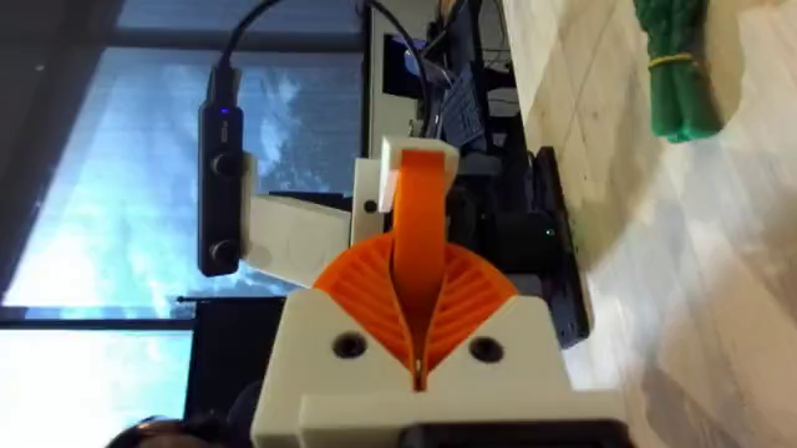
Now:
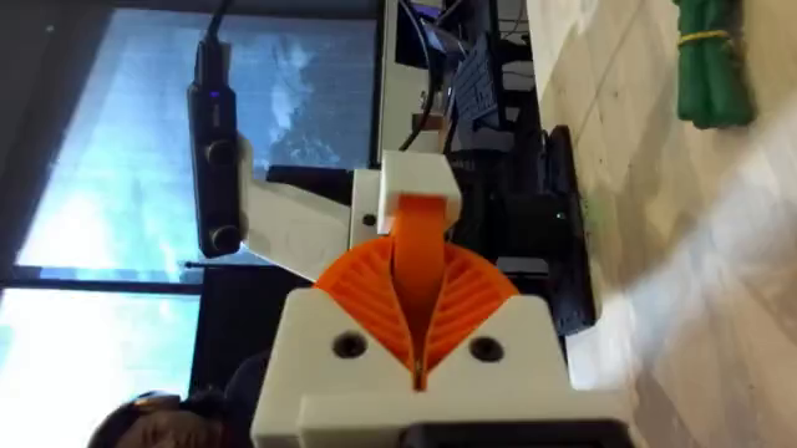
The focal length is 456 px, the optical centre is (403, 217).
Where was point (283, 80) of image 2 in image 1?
[271, 113]
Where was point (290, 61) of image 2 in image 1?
[279, 94]
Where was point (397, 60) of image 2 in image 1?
[385, 90]
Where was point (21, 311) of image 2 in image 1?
[6, 354]
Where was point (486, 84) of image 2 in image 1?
[472, 110]
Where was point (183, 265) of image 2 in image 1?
[174, 300]
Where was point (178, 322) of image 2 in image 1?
[169, 360]
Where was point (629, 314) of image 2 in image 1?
[621, 324]
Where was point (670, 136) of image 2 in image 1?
[648, 152]
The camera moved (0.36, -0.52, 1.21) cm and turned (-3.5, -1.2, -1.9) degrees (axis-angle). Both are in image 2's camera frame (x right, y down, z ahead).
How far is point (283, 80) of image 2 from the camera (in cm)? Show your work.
Same point in image 1: (271, 113)
Lens distortion: small
Corrected for the turn = (271, 113) rotated by (3.5, 1.2, 1.9) degrees = (283, 80)
Parallax in x = 283 - 283 = 0 px, too small to triangulate
Depth ≈ 228.1 cm
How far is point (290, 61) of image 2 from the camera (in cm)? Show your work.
Same point in image 1: (279, 94)
Lens distortion: small
Corrected for the turn = (279, 94) rotated by (3.5, 1.2, 1.9) degrees = (292, 60)
Parallax in x = 292 - 290 = 2 px, too small to triangulate
Depth ≈ 230.0 cm
